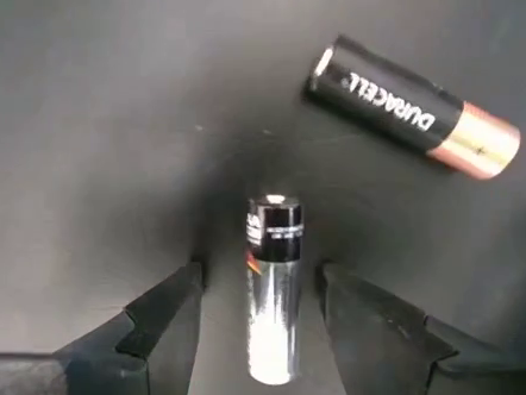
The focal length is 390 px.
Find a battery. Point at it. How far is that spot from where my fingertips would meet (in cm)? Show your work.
Where the fingertips would meet: at (262, 285), depth: about 11.0 cm
Battery: at (357, 79), depth: about 8.4 cm
Ahead = object depth - fingertip depth = 8.4 - 11.0 = -2.6 cm
Right of the fingertips: about 1.8 cm
Down from the fingertips: about -4.9 cm
Total distance = sqrt(ahead^2 + right^2 + down^2) = sqrt((-2.6)^2 + 1.8^2 + (-4.9)^2) = 5.8 cm
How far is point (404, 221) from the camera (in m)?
0.10
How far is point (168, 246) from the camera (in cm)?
10.6
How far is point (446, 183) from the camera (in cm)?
10.2
